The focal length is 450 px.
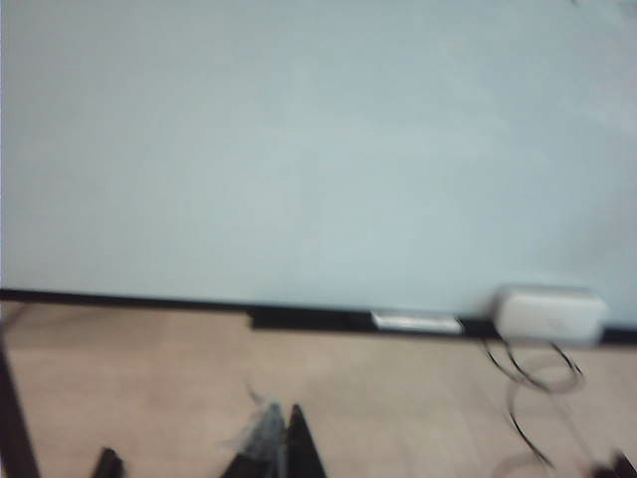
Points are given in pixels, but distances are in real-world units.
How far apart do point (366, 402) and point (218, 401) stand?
0.428 m

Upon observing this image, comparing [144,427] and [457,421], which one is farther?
[457,421]

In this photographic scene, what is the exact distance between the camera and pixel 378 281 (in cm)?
53.7

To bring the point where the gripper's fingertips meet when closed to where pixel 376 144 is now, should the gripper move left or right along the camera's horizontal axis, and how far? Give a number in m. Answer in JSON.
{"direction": "right", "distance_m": 0.060}

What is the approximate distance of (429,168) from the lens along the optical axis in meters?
0.476

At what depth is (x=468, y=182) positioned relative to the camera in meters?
0.486

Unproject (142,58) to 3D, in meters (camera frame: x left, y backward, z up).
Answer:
(0.167, -0.411, 0.165)

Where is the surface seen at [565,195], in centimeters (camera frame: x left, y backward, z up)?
(-26.2, -49.9, 4.9)

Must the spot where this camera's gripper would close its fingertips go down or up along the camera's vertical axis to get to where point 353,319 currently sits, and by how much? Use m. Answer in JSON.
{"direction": "down", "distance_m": 0.058}

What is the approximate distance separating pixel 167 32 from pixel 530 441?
1.342 metres

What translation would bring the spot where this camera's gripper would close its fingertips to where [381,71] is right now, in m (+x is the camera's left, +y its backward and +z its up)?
(-0.061, -0.334, 0.198)

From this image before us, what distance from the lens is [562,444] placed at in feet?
4.146

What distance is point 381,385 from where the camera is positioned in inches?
54.98

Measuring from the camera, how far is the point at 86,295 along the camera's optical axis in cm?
52.0

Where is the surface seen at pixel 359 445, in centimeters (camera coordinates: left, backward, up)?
(-8.6, -120.1, -54.4)

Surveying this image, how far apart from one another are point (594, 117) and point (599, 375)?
138.1 cm

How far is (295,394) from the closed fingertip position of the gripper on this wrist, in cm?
131.2

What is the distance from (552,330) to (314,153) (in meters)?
0.354

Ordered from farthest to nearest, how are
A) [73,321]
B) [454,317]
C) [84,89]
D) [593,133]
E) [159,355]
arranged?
[73,321], [159,355], [454,317], [593,133], [84,89]

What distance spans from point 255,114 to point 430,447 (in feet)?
3.574

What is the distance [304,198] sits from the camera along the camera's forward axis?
0.485 m

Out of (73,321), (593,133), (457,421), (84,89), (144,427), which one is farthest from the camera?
(73,321)

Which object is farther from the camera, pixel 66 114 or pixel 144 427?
pixel 144 427

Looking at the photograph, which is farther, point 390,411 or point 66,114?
point 390,411

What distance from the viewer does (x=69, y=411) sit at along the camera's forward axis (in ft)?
3.962

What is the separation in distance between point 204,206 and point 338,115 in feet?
0.562

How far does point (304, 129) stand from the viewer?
1.478ft
